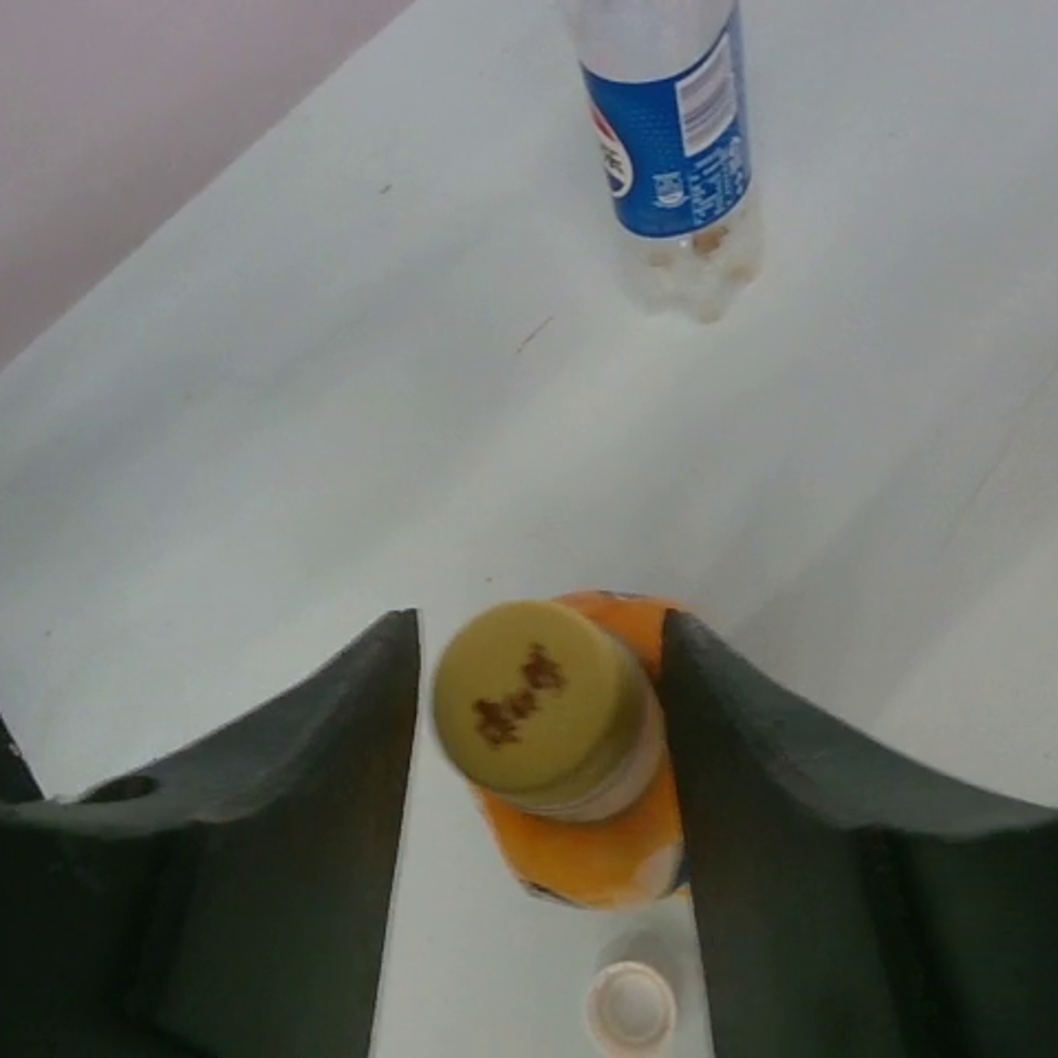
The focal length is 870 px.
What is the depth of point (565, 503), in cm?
37.9
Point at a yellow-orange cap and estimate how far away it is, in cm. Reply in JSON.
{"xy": [538, 693], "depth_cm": 12.5}
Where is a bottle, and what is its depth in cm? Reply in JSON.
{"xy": [660, 60], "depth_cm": 26.5}
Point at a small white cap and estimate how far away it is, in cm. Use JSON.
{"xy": [631, 1003], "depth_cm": 29.8}
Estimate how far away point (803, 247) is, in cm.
39.7
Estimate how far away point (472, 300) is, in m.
0.43
